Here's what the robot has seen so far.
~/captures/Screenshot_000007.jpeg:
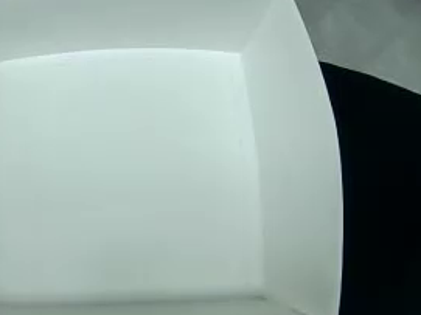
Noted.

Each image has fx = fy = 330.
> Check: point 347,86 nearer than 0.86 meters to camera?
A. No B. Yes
B
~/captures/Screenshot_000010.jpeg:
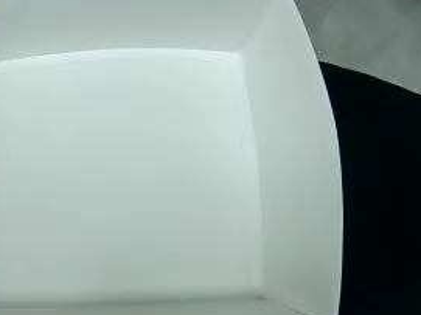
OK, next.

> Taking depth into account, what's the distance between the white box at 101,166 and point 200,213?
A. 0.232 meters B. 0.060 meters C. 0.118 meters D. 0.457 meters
C
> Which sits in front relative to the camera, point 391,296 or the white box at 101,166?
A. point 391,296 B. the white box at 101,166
B
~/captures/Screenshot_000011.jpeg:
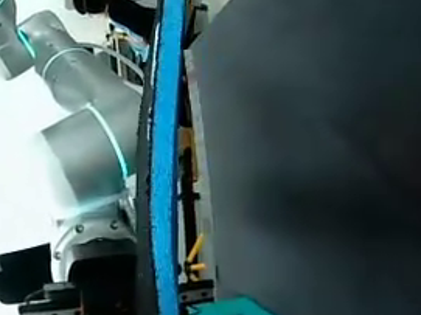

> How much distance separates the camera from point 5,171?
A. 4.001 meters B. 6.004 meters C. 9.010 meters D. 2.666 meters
D
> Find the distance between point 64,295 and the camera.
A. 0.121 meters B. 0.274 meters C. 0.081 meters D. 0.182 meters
D
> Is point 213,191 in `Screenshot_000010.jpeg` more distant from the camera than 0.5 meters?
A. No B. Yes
A
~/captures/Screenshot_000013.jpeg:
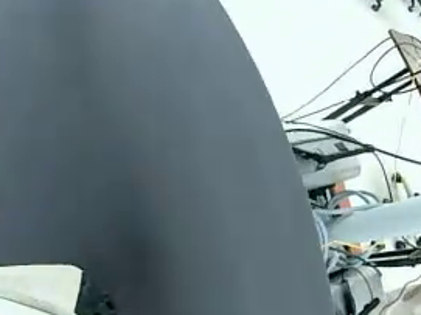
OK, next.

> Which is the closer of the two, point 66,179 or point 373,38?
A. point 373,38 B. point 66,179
B
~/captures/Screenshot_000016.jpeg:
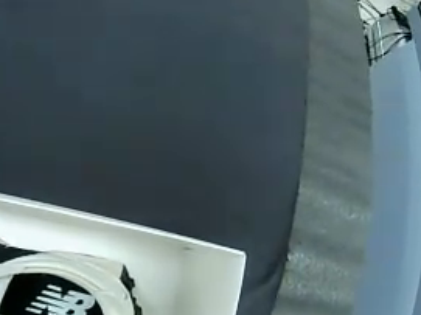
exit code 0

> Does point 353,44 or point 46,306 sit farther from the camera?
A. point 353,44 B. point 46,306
A
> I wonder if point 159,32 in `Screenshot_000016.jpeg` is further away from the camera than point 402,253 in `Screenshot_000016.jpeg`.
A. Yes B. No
B
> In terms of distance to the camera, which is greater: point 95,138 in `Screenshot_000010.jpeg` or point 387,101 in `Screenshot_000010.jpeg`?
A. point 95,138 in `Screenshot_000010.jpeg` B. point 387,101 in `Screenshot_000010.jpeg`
B
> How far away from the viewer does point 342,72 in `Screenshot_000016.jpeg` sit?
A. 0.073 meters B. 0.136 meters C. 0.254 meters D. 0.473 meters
D
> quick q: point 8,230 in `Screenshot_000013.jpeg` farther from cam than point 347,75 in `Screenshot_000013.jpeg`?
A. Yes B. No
B
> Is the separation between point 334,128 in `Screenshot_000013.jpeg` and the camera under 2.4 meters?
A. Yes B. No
A
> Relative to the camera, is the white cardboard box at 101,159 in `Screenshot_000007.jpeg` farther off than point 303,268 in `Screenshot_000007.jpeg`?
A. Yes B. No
A
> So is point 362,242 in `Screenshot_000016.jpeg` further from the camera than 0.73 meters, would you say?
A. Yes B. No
B
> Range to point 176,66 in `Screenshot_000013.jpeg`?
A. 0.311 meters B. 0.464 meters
B
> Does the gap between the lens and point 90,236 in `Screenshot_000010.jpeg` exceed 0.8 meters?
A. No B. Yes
A
